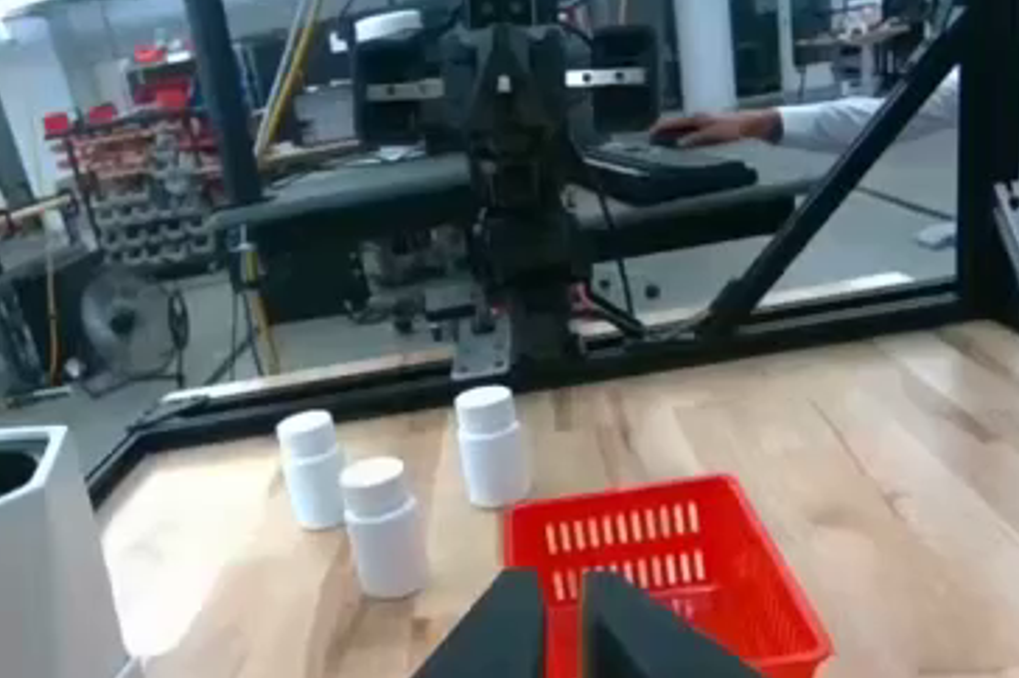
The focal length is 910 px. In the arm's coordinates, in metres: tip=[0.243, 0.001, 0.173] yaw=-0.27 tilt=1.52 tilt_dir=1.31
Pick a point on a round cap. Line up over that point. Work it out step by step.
Round cap: at (373, 486)
Going straight down, the gripper lands: below the image
Offset right in the image ≈ -0.091 m
Offset up in the image ≈ 0.348 m
Image right, in the arm's axes = (cos(yaw), sin(yaw)) = (cos(-0.27), sin(-0.27)) = (0.964, -0.267)
Image up, in the arm's axes = (-sin(yaw), cos(yaw)) = (0.267, 0.964)
Move = offset right × image right + offset up × image up = -0.091 × (0.964, -0.267) + 0.348 × (0.267, 0.964) = (0.005, 0.360) m
New position = tip + move = (0.243, 0.001) + (0.005, 0.360) = (0.248, 0.361) m
Length of the move = √(0.005² + 0.360²) = 0.360 m
Lined up already (within 0.02 m)? 0.360 ≥ 0.02, so no
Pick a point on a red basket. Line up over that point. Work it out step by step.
Red basket: at (673, 536)
Going straight down, the gripper lands: below the image
Offset right in the image ≈ 0.059 m
Offset up in the image ≈ 0.310 m
Image right, in the arm's axes = (cos(yaw), sin(yaw)) = (cos(-0.27), sin(-0.27)) = (0.964, -0.267)
Image up, in the arm's axes = (-sin(yaw), cos(yaw)) = (0.267, 0.964)
Move = offset right × image right + offset up × image up = 0.059 × (0.964, -0.267) + 0.310 × (0.267, 0.964) = (0.140, 0.283) m
New position = tip + move = (0.243, 0.001) + (0.140, 0.283) = (0.383, 0.284) m
Length of the move = √(0.140² + 0.283²) = 0.316 m
Lined up already (within 0.02 m)? 0.316 ≥ 0.02, so no
